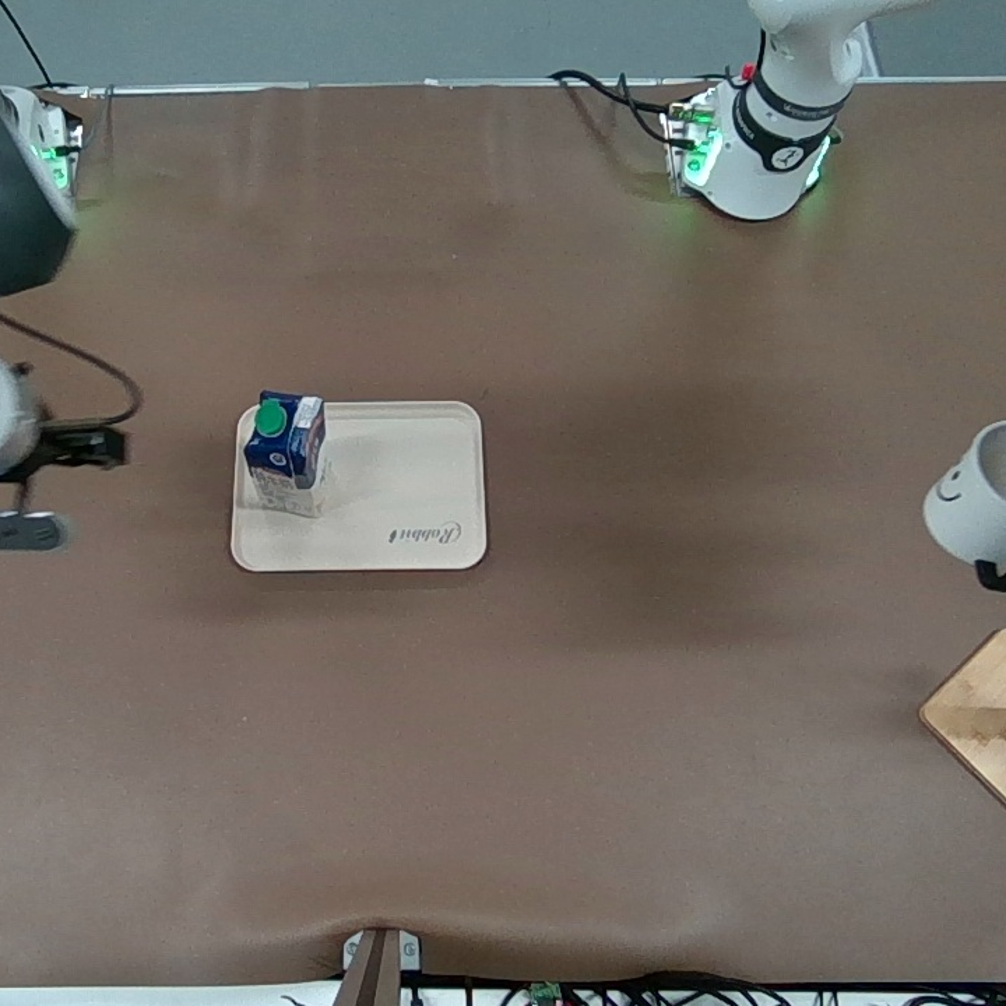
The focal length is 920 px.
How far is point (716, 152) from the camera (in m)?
1.215
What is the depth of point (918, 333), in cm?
120.1
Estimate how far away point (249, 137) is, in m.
1.319
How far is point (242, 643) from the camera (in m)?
1.076
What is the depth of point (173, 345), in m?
1.221
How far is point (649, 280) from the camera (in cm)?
123.7
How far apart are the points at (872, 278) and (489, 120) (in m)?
0.565
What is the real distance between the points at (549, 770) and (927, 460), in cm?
61.5
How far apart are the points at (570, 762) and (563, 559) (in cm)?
23.4
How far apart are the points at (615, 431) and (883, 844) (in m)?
0.543
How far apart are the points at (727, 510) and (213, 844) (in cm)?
71.4
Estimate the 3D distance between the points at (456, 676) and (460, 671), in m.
0.008
